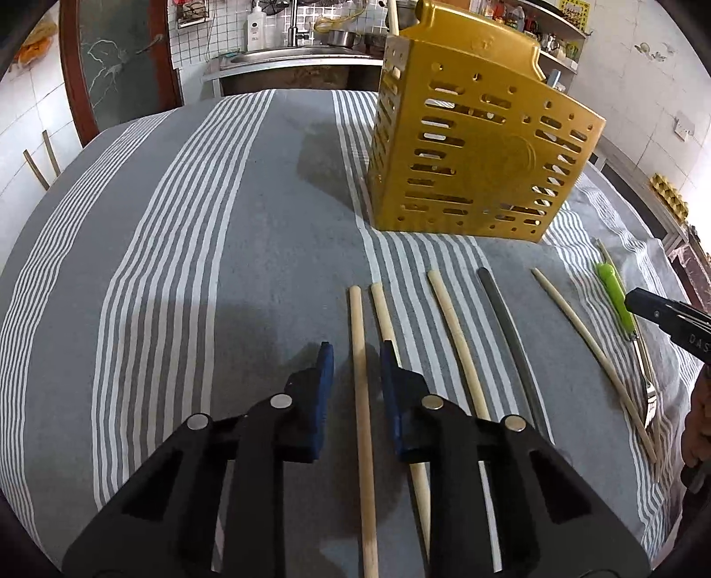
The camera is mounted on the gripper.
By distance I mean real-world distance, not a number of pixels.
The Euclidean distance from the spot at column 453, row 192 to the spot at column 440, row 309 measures 3.0 in.
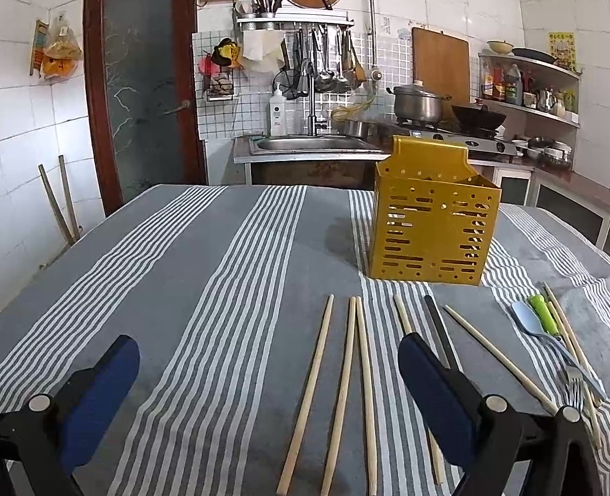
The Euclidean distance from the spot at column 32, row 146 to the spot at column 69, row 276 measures 55.7 in.
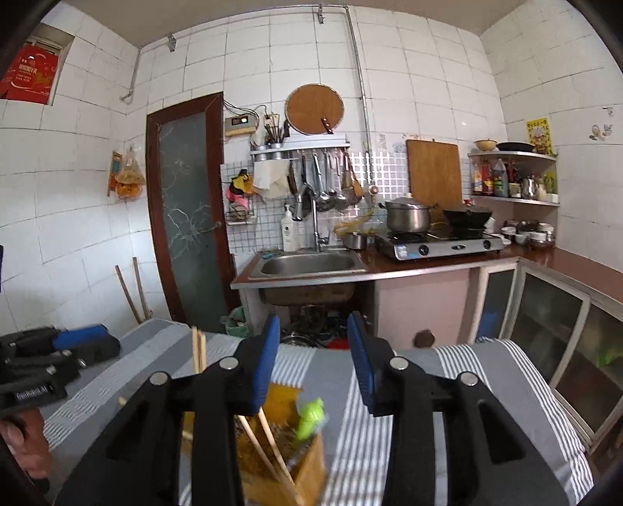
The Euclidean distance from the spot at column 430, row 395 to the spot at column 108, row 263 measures 74.0 in.
